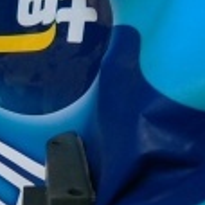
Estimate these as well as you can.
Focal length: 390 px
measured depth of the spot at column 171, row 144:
6.6 cm
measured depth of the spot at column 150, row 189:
6.9 cm
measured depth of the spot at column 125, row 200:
7.2 cm
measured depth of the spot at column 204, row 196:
6.1 cm
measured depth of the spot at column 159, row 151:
6.7 cm
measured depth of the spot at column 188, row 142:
6.4 cm
